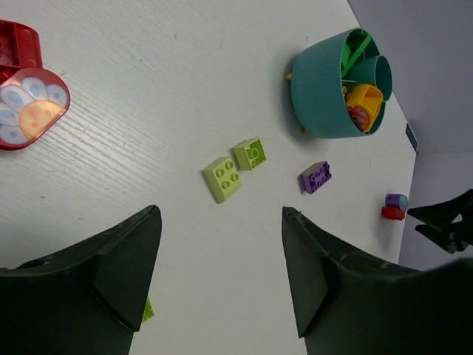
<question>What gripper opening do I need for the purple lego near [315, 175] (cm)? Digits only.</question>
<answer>3.7</answer>
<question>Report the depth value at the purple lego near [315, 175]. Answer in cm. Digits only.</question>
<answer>45.8</answer>
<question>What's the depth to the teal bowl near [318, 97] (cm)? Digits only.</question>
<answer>39.0</answer>
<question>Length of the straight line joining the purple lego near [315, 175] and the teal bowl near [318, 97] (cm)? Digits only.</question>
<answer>12.5</answer>
